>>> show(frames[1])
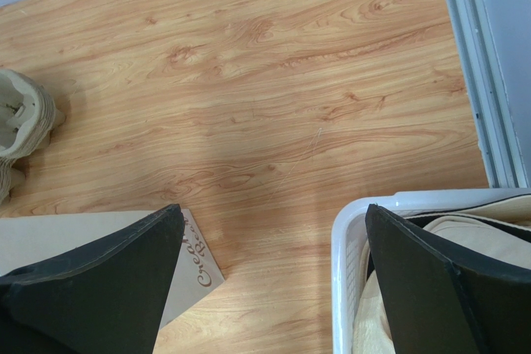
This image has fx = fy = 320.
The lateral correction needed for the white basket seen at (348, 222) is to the right.
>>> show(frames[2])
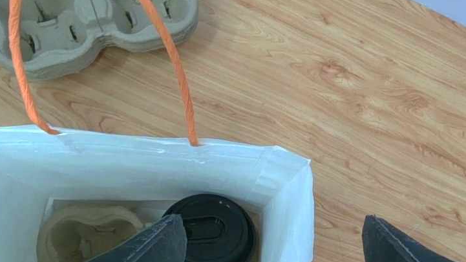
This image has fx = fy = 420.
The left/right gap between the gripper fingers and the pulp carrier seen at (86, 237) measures 19 cm to the left.
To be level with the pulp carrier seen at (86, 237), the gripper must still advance 14 cm.
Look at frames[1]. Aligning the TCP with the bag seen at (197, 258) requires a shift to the left.
